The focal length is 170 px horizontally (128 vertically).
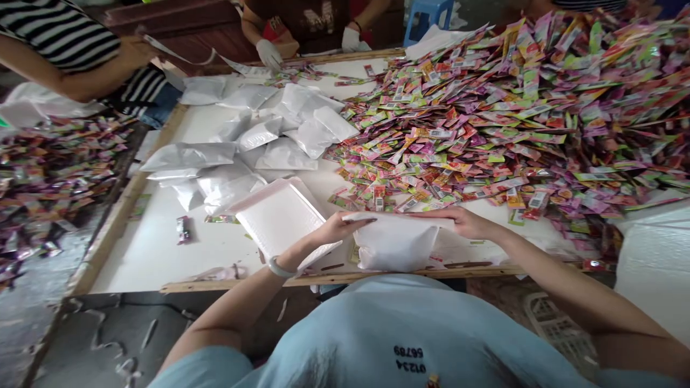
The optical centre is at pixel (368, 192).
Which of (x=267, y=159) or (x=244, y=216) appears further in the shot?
(x=267, y=159)

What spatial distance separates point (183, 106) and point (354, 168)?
81.2cm

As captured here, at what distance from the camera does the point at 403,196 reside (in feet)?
1.615

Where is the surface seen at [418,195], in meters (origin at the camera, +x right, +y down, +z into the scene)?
(0.140, 0.012, 0.477)

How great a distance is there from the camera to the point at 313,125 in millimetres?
542

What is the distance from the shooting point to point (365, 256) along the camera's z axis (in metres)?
0.370

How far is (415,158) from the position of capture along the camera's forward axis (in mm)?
471

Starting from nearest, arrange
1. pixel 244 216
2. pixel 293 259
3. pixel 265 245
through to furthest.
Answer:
pixel 293 259
pixel 265 245
pixel 244 216

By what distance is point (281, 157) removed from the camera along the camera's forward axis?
516mm

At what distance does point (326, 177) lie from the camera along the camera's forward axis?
539 mm

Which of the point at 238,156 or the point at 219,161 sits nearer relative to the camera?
the point at 219,161

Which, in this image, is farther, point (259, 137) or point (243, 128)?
point (243, 128)

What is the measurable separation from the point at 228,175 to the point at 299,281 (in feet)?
1.351

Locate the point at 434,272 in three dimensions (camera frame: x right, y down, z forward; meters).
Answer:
(0.148, 0.239, 0.385)

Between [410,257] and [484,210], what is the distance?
277 mm

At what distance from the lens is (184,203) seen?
1.653 feet

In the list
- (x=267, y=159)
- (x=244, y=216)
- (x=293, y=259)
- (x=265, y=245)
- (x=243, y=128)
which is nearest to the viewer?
(x=293, y=259)

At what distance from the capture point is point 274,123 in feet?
1.838

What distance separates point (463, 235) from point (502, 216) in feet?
0.870

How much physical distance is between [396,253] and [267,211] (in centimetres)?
33.1

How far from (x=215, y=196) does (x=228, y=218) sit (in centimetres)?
9.2

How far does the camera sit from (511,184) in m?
0.458

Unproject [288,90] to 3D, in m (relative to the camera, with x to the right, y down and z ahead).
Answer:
(-0.284, -0.477, 0.604)
